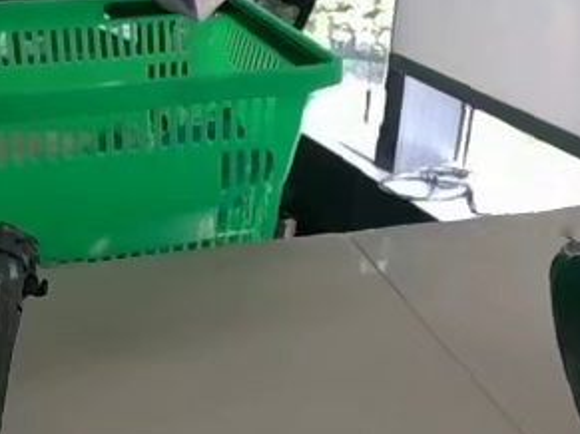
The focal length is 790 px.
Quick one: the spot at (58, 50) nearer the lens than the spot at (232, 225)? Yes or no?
no
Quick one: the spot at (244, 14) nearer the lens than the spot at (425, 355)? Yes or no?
no
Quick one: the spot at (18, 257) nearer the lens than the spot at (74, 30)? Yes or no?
yes
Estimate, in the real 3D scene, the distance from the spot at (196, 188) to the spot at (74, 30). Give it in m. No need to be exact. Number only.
0.26
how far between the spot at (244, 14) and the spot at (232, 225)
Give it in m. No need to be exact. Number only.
0.24
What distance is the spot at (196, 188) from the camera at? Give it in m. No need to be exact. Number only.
0.62
